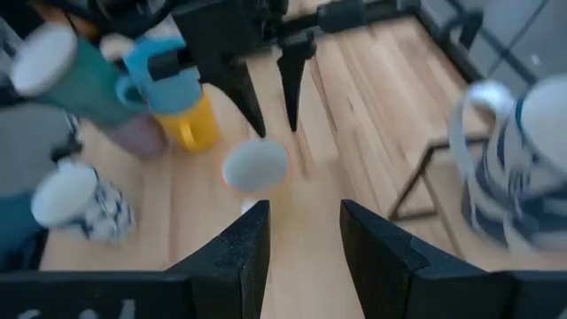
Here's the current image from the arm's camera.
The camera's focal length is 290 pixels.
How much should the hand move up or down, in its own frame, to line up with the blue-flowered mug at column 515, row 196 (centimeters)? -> down 2.2 cm
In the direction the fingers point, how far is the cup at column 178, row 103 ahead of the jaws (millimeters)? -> ~309 mm
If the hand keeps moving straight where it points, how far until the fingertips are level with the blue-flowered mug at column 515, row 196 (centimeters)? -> ~5.3 cm
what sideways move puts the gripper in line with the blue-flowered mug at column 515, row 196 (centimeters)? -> right 12.8 cm
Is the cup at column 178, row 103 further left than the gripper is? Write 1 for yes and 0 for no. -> 1
